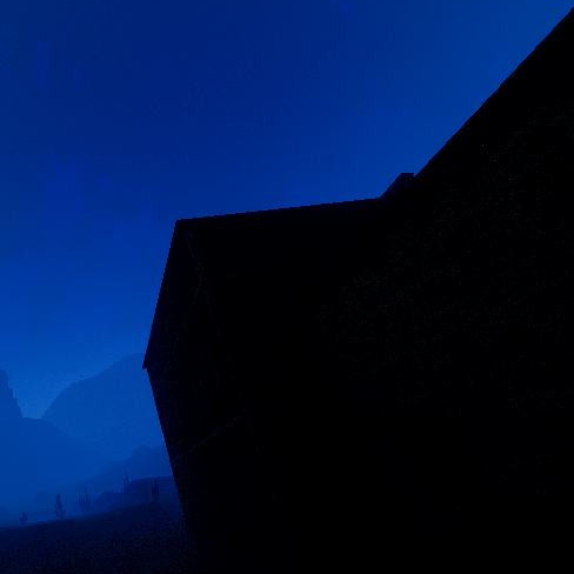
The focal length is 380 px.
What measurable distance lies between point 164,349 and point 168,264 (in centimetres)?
652

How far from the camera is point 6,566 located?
27.3 m

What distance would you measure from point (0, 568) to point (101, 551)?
7.08m

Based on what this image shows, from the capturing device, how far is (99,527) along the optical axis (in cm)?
3890

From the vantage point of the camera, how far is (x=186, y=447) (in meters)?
17.8

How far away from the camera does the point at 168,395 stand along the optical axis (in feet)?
63.6

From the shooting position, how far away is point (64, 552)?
103ft

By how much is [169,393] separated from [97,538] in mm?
25374

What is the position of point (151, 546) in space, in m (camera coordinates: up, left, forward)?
(-20.12, 10.92, 28.94)

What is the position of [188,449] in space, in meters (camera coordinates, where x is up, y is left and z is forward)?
(-7.66, 4.83, 17.35)

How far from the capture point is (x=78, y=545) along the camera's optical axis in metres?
32.2

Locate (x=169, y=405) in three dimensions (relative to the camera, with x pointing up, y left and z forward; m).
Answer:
(-6.41, 6.51, 19.65)

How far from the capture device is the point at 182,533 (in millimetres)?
30681

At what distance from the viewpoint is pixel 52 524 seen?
138ft

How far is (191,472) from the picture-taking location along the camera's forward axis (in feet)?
58.7
